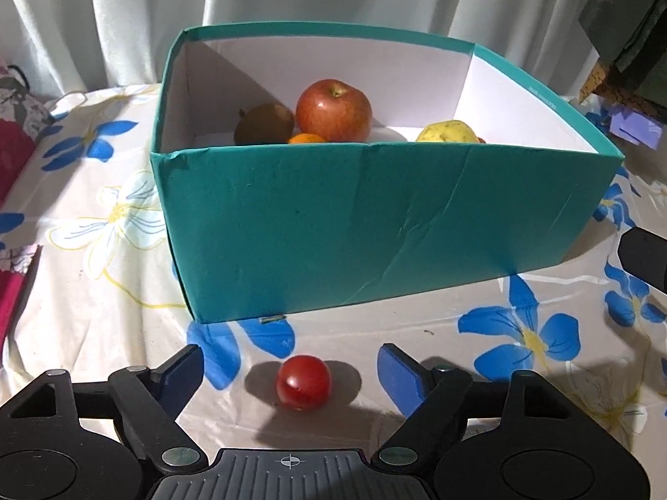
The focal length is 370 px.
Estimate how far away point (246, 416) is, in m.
0.167
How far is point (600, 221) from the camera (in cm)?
28.4
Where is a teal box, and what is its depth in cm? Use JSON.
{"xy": [362, 221], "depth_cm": 15.8}
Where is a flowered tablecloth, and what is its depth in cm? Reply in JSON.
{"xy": [101, 211], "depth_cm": 25.7}
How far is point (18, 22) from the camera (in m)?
0.309
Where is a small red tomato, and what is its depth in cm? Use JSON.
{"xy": [304, 382], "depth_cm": 16.1}
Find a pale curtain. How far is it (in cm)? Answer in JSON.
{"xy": [91, 9], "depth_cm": 33.1}
